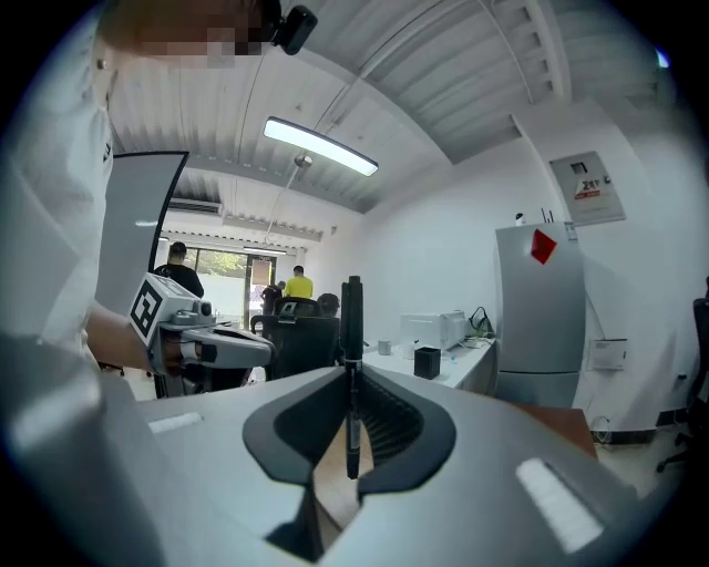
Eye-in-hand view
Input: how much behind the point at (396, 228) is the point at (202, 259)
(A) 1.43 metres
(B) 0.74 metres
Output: A
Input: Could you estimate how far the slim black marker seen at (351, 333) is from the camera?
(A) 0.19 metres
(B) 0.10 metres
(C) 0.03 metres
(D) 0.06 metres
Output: B
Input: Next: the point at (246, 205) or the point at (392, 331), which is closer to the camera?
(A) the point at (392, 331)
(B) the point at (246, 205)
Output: A
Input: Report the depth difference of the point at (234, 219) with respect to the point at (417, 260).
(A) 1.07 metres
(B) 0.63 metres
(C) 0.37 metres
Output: A
